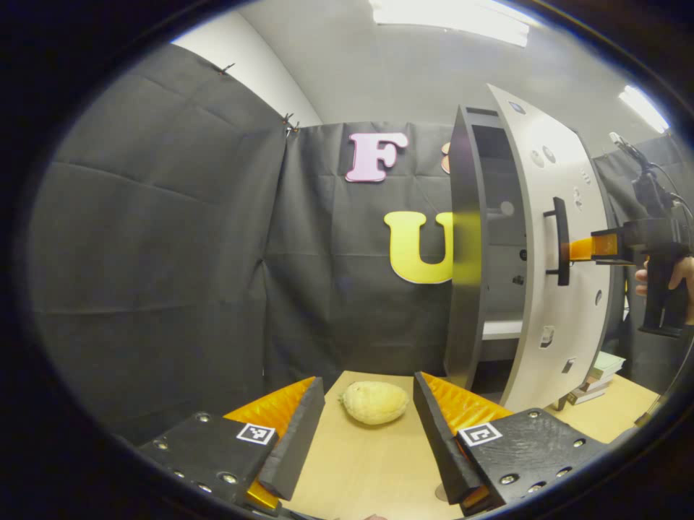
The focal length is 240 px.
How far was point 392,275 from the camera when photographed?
789 mm

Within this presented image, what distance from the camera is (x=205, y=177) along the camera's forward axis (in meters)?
0.659

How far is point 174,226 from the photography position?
56.9 cm

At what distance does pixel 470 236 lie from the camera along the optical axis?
0.430 meters

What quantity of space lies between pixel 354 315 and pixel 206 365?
58.8 cm

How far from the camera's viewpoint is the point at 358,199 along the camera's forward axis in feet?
2.894

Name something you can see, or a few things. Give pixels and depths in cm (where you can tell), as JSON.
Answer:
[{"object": "table", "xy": [370, 469]}, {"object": "grey cabinet", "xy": [468, 238], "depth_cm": 44.1}]

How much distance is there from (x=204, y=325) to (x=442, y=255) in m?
0.869

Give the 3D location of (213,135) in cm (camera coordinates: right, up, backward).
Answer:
(-51.8, 53.2, -64.6)

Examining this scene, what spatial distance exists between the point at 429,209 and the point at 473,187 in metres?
0.432

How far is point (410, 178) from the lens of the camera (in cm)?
86.2

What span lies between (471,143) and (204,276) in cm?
86.2

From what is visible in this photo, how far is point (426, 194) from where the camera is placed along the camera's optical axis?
828 millimetres

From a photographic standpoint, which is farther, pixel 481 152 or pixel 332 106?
pixel 332 106

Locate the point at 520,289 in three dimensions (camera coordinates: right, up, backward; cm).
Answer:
(53.5, -10.4, -56.3)

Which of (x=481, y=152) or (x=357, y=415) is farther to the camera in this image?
(x=481, y=152)

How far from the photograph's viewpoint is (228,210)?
2.529 feet

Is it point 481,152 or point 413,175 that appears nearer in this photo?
point 481,152
